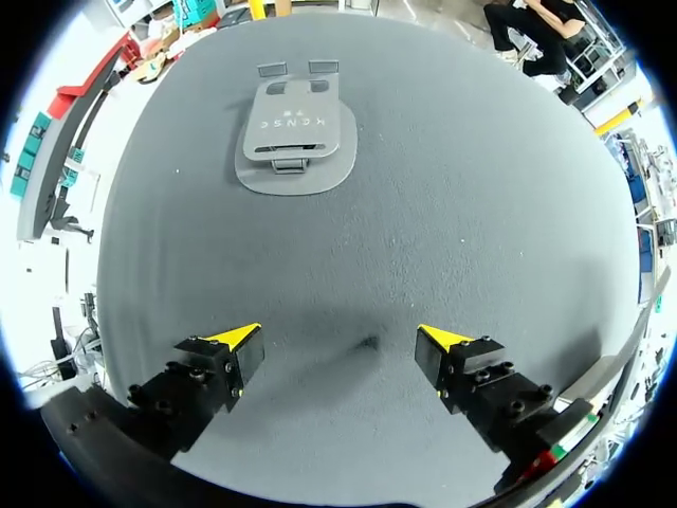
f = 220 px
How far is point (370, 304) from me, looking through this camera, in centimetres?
12.7
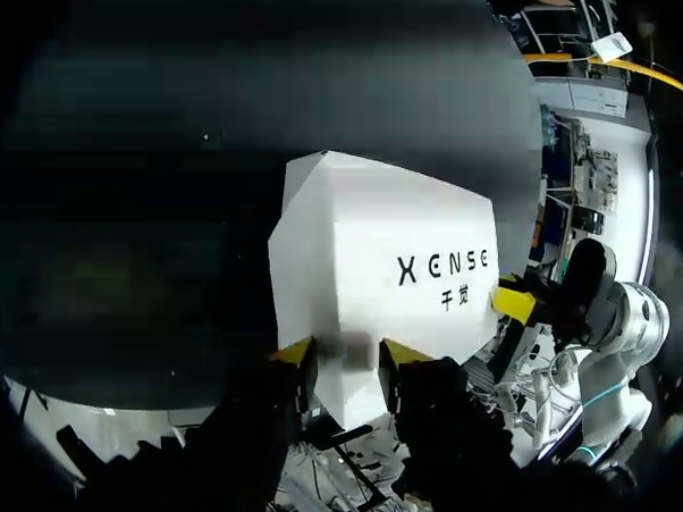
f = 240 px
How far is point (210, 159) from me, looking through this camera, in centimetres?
10.6
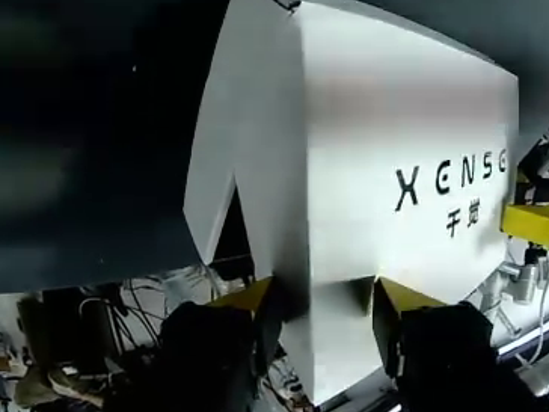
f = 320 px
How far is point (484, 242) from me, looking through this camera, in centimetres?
16.5
